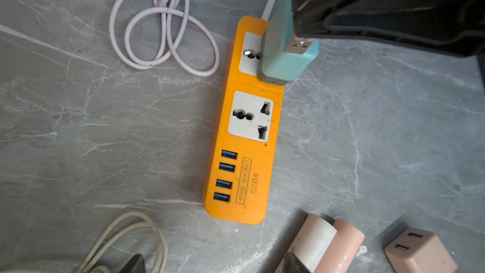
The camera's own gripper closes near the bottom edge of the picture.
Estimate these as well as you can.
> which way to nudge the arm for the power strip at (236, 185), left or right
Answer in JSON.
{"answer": "right"}
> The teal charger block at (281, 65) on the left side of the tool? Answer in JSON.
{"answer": false}
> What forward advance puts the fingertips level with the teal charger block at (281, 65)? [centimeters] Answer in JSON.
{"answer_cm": 8.6}
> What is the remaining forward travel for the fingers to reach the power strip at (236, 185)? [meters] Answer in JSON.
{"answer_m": 0.066}
